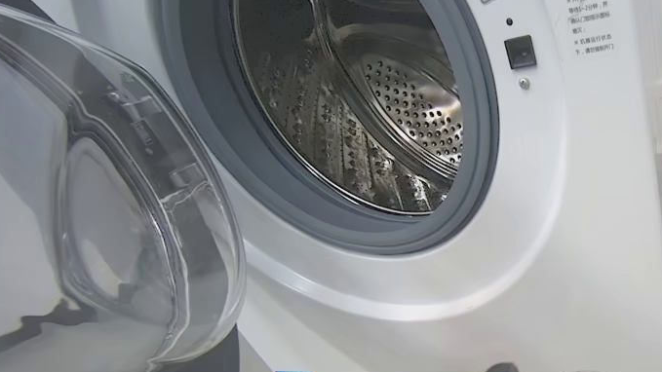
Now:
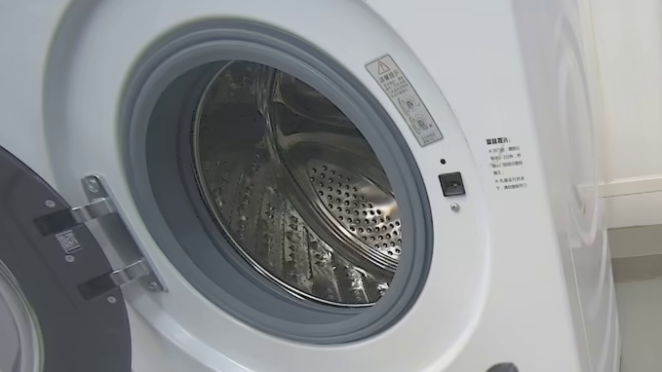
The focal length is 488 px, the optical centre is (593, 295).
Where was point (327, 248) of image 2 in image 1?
[387, 156]
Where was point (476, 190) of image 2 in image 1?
[550, 58]
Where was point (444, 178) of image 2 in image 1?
[510, 45]
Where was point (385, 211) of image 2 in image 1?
[446, 113]
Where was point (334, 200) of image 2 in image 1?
[392, 101]
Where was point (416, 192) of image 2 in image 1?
[479, 66]
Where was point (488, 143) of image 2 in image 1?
out of view
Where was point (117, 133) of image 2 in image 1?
[147, 16]
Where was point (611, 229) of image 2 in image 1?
out of view
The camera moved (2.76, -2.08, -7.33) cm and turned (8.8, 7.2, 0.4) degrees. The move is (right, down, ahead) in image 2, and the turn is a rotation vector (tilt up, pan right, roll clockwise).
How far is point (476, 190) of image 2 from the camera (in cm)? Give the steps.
In image 1: (550, 58)
Lens distortion: small
Without the rotation = (550, 58) rotated by (-8.8, -7.2, -0.4) degrees = (490, 142)
Parallax in y = 142 - 190 = -48 px
Pixels from centre = 142 - 295 = -153 px
Depth = (focal length * move down - pixels from centre * move ahead) / parallax = (488 * (-2.08) - (-153) * (-7.33)) / (-48) = (-1015.04 - 1121.49) / (-48) = -2136.53 / (-48) = 44.5 cm
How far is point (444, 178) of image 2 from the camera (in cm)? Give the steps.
In image 1: (510, 45)
Lens distortion: small
Without the rotation = (510, 45) rotated by (-8.8, -7.2, -0.4) degrees = (451, 129)
Parallax in y = 129 - 178 = -49 px
Pixels from centre = 129 - 295 = -166 px
Depth = (focal length * move down - pixels from centre * move ahead) / parallax = (488 * (-2.08) - (-166) * (-7.33)) / (-49) = (-1015.04 - 1216.78) / (-49) = -2231.82 / (-49) = 45.5 cm
